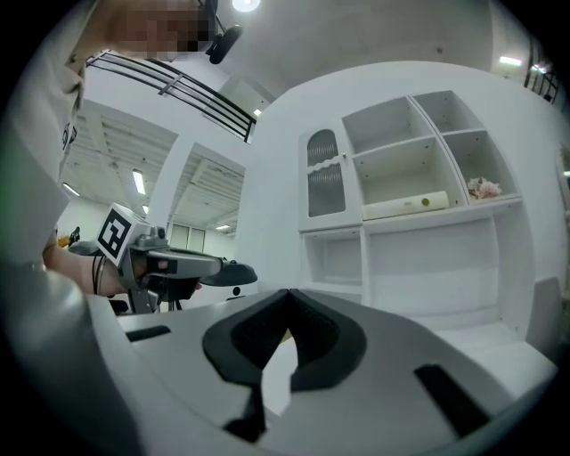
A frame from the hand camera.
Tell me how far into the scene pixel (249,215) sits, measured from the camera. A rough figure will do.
Pixel (249,215) lies at roughly 1.5 m from the camera.
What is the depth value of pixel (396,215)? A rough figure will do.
In camera coordinates, pixel (396,215) has a depth of 0.4 m.
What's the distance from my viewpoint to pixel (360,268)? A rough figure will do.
The camera is separated from pixel (360,268) by 0.6 m.
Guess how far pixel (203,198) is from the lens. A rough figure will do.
The camera sees pixel (203,198) at a depth of 3.2 m.
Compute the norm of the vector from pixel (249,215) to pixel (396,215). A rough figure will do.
The actual distance between pixel (249,215) and pixel (396,215) is close to 1.4 m.
